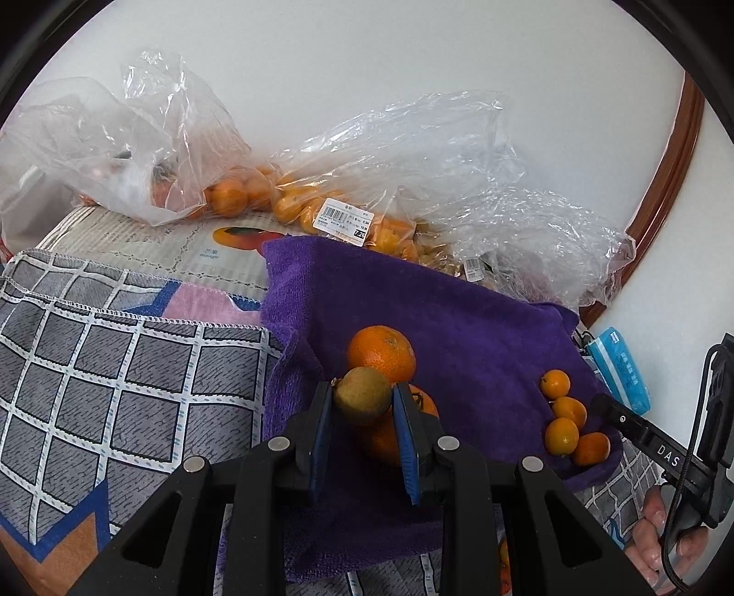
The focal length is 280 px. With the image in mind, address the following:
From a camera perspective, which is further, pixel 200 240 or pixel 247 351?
pixel 200 240

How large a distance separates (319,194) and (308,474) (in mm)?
267

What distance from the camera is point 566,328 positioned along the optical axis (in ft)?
1.032

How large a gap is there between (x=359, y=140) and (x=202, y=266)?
0.636 feet

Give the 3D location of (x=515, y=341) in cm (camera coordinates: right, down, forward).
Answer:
(16.8, 2.5, 27.8)

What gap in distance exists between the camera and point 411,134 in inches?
9.73

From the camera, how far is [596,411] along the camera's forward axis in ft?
0.701

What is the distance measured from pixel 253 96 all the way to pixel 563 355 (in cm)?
48.8

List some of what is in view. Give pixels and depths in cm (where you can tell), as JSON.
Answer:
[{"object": "purple towel", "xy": [459, 330], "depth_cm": 25.3}, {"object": "small greenish-brown fruit", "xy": [363, 397], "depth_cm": 11.0}, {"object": "grey checked cloth", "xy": [115, 367]}]

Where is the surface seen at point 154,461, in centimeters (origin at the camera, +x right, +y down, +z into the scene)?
(-9.7, 6.7, 9.2)

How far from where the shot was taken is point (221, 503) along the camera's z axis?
0.062 meters

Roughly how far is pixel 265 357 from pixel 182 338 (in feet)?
0.179

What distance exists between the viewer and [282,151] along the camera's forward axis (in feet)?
0.924

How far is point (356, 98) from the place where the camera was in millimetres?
262

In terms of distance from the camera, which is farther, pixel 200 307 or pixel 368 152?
pixel 368 152

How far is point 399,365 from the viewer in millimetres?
152

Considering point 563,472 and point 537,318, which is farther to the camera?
point 537,318

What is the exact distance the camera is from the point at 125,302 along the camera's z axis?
138 millimetres
